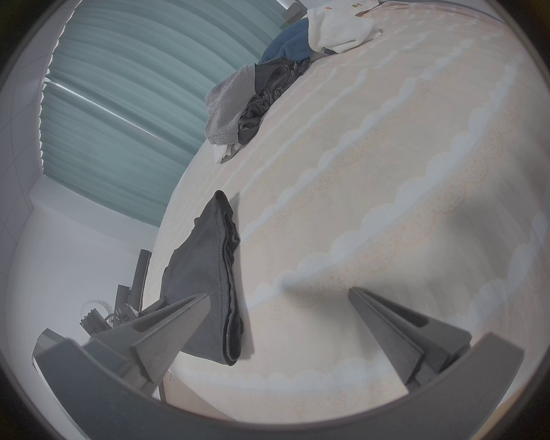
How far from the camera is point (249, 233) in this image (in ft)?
0.576

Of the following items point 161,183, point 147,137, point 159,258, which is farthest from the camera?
point 161,183

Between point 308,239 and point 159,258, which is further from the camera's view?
point 159,258

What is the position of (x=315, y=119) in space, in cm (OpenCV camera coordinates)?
(5.1, -12.6, 16.8)

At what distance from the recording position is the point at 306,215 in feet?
0.420

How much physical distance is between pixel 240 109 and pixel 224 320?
36.7 centimetres

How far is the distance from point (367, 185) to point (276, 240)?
0.293ft

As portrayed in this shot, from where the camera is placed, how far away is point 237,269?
0.544 feet

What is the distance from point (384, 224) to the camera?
0.268ft

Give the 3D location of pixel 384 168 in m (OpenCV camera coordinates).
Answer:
(0.079, -0.036, 0.091)

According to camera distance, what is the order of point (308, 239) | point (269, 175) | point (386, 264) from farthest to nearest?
point (269, 175) > point (308, 239) > point (386, 264)

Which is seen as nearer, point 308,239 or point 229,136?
point 308,239

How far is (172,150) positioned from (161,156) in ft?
0.534

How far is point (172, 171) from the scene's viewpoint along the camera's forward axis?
1613 mm

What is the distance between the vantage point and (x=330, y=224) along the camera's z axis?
0.357ft

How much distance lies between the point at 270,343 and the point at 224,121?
14.05 inches

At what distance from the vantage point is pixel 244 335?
0.124 meters

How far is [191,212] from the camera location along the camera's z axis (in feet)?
1.402

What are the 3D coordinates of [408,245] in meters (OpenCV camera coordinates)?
(0.075, 0.014, 0.068)

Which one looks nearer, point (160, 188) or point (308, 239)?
point (308, 239)

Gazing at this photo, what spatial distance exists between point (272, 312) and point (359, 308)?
71 mm

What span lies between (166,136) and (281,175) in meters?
1.787

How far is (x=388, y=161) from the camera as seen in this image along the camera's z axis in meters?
0.091
